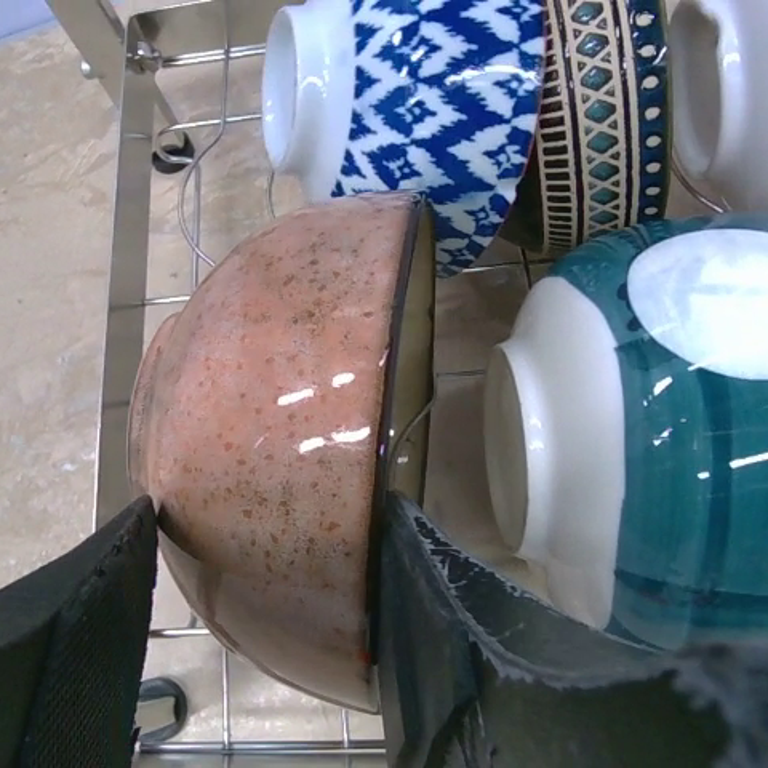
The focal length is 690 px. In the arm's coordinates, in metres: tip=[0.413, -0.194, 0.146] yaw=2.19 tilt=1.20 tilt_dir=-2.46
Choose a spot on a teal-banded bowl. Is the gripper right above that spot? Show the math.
Teal-banded bowl: at (696, 424)
Spot straight below the gripper: (278, 506)
Error right in the image ≈ 0.084 m
Error up in the image ≈ 0.010 m
Image right, in the arm's axes = (cos(yaw), sin(yaw)) = (cos(2.19), sin(2.19)) = (-0.580, 0.814)
Image up, in the arm's axes = (-sin(yaw), cos(yaw)) = (-0.814, -0.580)
Move = error right × image right + error up × image up = 0.084 × (-0.580, 0.814) + 0.010 × (-0.814, -0.580) = (-0.057, 0.063) m
Goal = tip + move = (0.413, -0.194) + (-0.057, 0.063) = (0.356, -0.131) m
Distance to move = √((-0.057)² + 0.063²) = 0.085 m
Lined up (within 0.02 m)? 0.085 ≥ 0.02, so no
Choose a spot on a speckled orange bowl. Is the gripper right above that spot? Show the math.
Speckled orange bowl: at (282, 388)
Spot straight below the gripper: (278, 506)
Error right in the image ≈ 0.007 m
Error up in the image ≈ 0.015 m
Image right, in the arm's axes = (cos(yaw), sin(yaw)) = (cos(2.19), sin(2.19)) = (-0.580, 0.814)
Image up, in the arm's axes = (-sin(yaw), cos(yaw)) = (-0.814, -0.580)
Move = error right × image right + error up × image up = 0.007 × (-0.580, 0.814) + 0.015 × (-0.814, -0.580) = (-0.016, -0.003) m
Goal = tip + move = (0.413, -0.194) + (-0.016, -0.003) = (0.397, -0.197) m
Distance to move = √((-0.016)² + (-0.003)²) = 0.016 m
Lined up (within 0.02 m)? 0.016 < 0.02, so yes
